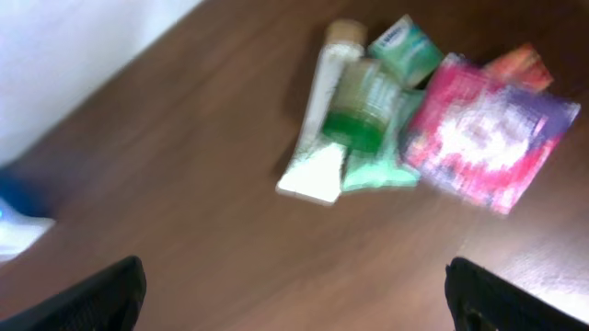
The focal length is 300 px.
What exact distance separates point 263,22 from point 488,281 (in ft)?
1.43

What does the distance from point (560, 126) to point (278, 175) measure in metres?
0.30

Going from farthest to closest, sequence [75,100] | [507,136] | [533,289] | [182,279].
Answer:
[75,100] → [182,279] → [533,289] → [507,136]

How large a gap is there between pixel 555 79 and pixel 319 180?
303 mm

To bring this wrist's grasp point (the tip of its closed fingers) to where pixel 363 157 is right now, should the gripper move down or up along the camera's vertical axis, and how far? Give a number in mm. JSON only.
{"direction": "up", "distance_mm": 43}

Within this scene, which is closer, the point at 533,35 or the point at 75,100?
the point at 533,35

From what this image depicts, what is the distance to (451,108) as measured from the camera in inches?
12.09

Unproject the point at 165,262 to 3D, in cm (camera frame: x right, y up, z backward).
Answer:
(-18.2, -14.1, -42.7)

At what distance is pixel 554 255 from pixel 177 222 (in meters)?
0.47

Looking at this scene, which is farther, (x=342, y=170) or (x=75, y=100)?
(x=75, y=100)

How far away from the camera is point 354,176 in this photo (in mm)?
357

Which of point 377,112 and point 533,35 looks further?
point 533,35

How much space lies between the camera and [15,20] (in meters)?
0.34

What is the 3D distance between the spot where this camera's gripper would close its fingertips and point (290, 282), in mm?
318

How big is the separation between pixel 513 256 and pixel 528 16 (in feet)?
0.96

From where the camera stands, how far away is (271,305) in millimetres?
392

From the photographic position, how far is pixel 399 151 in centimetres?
33.8

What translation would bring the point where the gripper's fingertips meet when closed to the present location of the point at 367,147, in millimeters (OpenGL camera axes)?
(77, 52, -209)

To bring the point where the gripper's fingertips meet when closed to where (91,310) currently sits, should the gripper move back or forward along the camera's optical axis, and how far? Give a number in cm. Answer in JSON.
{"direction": "back", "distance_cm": 2.3}

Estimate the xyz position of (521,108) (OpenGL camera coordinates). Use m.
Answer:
(0.222, 0.055, -0.285)

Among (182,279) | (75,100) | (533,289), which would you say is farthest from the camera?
(75,100)

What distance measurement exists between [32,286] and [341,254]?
48.8 centimetres

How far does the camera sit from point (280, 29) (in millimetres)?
424

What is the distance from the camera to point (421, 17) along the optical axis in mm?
387

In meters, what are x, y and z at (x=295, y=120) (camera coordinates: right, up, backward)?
(0.006, 0.060, -0.408)

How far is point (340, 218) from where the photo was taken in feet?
1.26

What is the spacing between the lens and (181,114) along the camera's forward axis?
1.454 feet
